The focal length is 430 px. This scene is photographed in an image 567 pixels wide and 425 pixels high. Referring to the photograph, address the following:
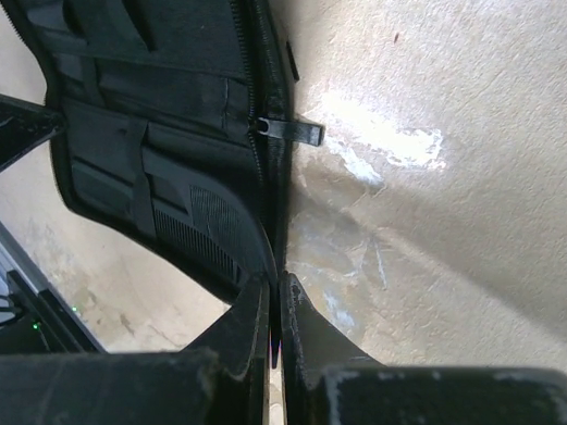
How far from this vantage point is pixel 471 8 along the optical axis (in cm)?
13.2

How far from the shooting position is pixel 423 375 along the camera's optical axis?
32 millimetres

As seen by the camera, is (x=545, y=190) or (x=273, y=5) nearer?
(x=545, y=190)

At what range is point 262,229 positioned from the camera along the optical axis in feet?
0.61

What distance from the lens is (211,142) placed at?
207 mm

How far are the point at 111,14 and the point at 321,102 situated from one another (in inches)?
4.57

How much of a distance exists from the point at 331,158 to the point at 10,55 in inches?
13.05

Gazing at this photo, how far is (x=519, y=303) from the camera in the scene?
14.7 centimetres

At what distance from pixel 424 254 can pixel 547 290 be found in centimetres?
4.3

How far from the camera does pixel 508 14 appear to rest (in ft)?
0.41

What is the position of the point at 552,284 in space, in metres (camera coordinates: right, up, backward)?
(0.088, -0.024, -0.138)

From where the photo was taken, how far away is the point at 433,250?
0.533 feet

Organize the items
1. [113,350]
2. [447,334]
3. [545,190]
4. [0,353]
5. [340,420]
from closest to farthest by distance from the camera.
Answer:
[340,420]
[545,190]
[447,334]
[113,350]
[0,353]

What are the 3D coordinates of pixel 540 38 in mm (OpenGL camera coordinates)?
(73, 50, -123)

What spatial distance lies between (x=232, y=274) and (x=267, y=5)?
0.413 ft

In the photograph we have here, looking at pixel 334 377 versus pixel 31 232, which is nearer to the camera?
pixel 334 377

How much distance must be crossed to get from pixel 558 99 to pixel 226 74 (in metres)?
0.12

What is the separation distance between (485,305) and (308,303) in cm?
8.2

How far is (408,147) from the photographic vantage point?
157 millimetres

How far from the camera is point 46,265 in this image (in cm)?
46.6

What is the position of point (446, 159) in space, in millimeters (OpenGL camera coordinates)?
(57, 18, -150)

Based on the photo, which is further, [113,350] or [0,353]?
[0,353]

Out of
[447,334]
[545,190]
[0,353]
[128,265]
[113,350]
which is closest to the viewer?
[545,190]
